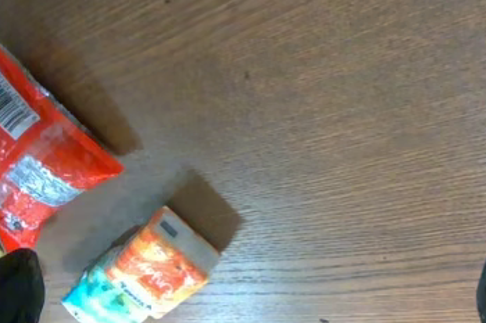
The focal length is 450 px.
How far from the tips of my gripper is the orange-white pack at [20, 154]?
A: 0.418 m
B: 0.080 m
C: 0.139 m
D: 0.241 m
-> D
